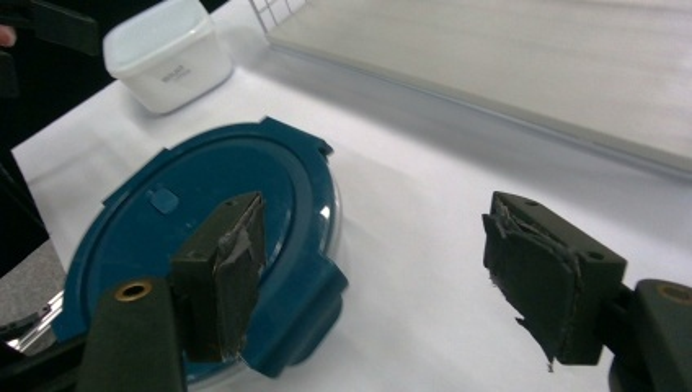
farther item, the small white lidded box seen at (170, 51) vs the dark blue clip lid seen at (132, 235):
The small white lidded box
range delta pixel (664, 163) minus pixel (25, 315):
-86.1 centimeters
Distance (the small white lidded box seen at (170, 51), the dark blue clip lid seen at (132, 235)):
22.3 centimeters
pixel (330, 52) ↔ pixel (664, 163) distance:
26.8 centimeters
